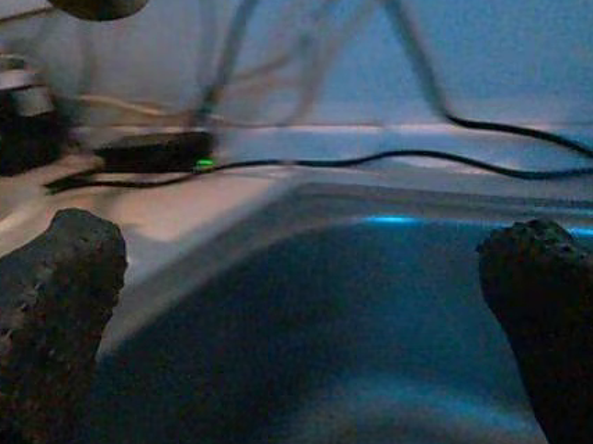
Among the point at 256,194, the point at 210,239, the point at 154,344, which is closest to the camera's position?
the point at 154,344

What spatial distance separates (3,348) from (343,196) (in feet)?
1.360

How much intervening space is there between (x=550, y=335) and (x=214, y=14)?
20.62 inches

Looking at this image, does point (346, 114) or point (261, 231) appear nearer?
point (261, 231)

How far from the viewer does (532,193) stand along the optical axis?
1.359ft

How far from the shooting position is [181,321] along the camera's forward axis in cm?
36.0

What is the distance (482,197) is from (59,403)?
1.278 ft

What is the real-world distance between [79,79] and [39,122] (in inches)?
3.06

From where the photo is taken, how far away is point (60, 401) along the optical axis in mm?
72

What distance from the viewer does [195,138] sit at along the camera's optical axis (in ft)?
1.946

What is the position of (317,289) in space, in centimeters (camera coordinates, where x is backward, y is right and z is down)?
(-43.7, 1.5, 5.2)

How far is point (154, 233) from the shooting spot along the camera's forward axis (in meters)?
0.458

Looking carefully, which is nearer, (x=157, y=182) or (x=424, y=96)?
(x=424, y=96)

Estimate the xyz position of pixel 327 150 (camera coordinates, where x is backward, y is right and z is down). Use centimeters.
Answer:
(-54.0, 2.9, -6.9)

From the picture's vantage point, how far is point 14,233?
307mm

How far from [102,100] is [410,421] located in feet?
1.720

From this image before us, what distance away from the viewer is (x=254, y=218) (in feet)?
1.499

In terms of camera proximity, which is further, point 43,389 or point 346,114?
point 346,114

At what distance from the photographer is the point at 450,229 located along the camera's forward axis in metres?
0.404

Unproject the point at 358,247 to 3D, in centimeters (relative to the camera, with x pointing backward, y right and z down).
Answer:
(-43.3, 4.7, 1.9)

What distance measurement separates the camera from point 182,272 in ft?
1.267

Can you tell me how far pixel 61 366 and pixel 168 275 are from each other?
1.039 feet

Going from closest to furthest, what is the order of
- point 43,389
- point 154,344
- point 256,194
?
point 43,389
point 154,344
point 256,194
